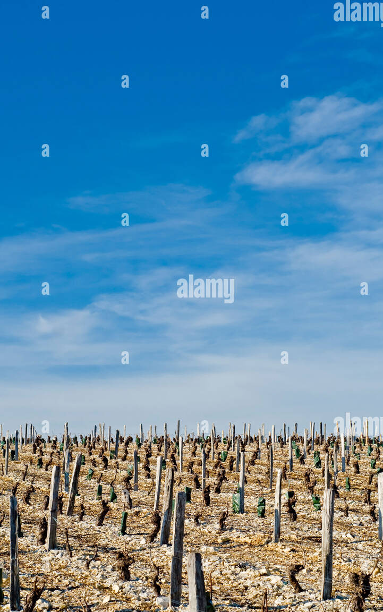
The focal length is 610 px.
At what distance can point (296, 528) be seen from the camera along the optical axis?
2087cm

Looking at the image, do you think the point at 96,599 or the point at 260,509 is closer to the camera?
the point at 96,599

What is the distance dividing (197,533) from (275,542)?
2.84m

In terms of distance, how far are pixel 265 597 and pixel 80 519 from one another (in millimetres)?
12572

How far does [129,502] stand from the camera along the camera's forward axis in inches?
925

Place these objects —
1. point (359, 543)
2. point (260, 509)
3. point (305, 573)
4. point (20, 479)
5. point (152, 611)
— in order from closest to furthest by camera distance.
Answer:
point (152, 611) → point (305, 573) → point (359, 543) → point (260, 509) → point (20, 479)

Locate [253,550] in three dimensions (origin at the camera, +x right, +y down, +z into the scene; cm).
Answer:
(186, 735, 1827)

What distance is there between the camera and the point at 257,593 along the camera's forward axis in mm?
14151

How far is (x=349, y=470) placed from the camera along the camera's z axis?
35727 millimetres

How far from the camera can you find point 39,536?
19.1 metres

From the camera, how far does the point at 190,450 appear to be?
143 ft

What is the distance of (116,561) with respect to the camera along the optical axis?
54.9 ft

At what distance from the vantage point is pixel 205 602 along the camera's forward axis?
8993 millimetres

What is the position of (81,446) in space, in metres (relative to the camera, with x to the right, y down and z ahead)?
(-8.84, 11.34, 49.44)

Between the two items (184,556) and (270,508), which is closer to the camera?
(184,556)

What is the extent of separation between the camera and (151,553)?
17.6 m

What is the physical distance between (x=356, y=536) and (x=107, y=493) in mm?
12357

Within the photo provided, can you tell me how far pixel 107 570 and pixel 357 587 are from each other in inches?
255

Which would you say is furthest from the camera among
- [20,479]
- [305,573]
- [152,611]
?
[20,479]

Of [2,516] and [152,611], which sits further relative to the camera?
[2,516]

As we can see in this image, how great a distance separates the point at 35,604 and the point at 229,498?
14809 millimetres

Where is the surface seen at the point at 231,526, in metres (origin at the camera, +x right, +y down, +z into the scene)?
(1.40, 7.77, 21.48)

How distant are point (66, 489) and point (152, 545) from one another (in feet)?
36.0
